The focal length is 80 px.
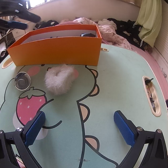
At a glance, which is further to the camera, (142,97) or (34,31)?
(34,31)

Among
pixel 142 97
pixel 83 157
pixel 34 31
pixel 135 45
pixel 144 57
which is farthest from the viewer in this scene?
pixel 135 45

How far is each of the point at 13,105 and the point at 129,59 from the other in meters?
0.323

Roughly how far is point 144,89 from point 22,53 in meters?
0.299

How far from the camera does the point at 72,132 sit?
0.099m

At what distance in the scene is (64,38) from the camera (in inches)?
5.05

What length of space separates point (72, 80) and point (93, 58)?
64mm

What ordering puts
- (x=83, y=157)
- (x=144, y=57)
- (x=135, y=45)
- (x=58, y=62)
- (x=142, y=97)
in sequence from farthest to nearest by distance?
(x=135, y=45) > (x=144, y=57) > (x=58, y=62) > (x=142, y=97) > (x=83, y=157)

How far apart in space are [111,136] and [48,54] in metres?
0.194

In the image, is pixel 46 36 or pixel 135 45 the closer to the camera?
pixel 46 36

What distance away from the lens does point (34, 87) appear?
0.470 ft

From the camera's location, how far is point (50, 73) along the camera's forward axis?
0.438ft

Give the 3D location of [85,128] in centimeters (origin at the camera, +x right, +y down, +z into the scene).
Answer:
(0.3, 6.3, 10.2)

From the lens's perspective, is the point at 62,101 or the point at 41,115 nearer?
the point at 41,115

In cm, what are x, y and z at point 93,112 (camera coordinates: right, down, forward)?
(1.4, 4.3, 11.8)

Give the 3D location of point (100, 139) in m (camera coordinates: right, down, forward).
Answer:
(0.024, 0.075, 0.093)

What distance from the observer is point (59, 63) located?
18.2 cm

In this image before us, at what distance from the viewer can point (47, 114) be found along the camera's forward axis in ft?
0.370

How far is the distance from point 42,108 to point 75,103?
56 millimetres

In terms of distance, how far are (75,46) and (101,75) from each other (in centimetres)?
7.8

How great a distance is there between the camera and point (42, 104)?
0.123m

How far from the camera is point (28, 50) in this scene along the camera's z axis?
14.5 centimetres

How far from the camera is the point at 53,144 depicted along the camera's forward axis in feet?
0.278
